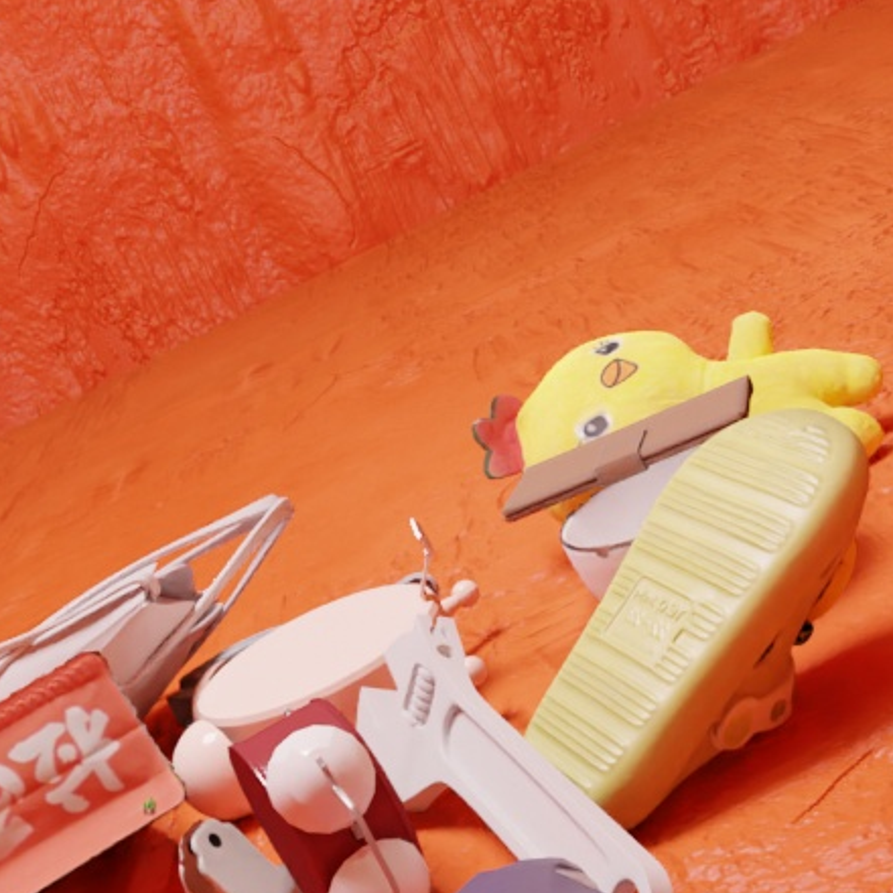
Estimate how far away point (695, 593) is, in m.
0.671
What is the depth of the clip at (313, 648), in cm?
105.3
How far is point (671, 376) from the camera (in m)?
0.933
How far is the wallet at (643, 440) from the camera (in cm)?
88.9
